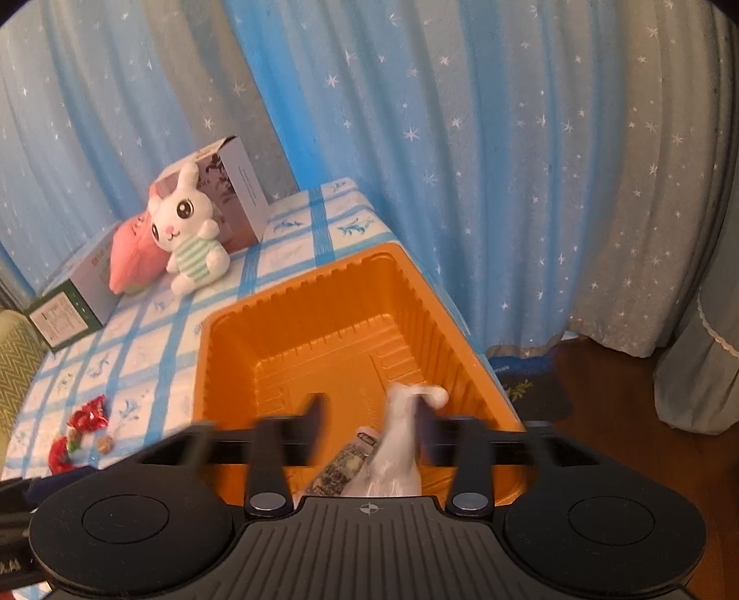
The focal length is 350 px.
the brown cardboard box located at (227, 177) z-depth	500 millimetres
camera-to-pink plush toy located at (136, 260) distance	544 millimetres
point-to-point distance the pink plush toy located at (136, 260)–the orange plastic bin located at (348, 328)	469 millimetres
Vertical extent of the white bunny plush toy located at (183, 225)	161 millimetres
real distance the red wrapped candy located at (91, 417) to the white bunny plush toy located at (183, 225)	318 millimetres
